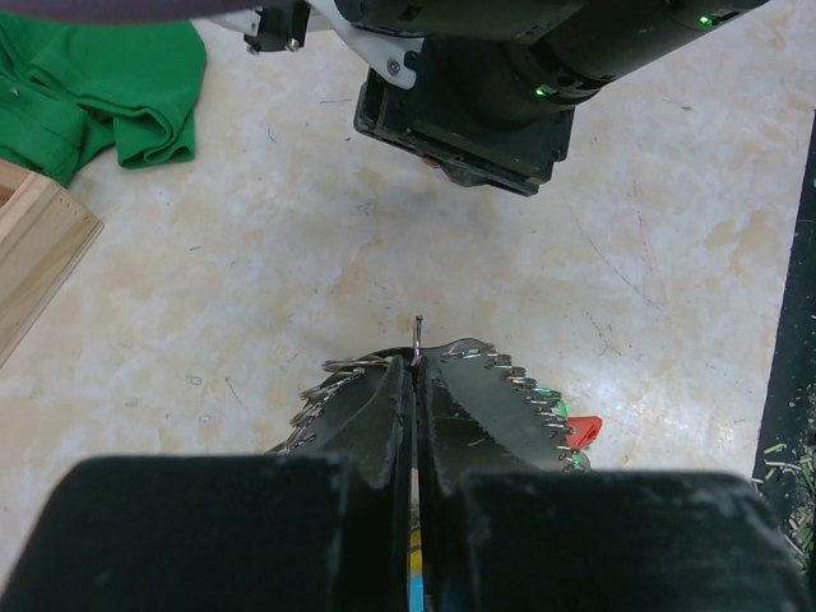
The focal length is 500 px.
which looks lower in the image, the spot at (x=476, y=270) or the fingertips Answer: the fingertips
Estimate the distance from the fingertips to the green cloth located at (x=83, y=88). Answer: 36.4 centimetres
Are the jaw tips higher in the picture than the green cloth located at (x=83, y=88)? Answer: no
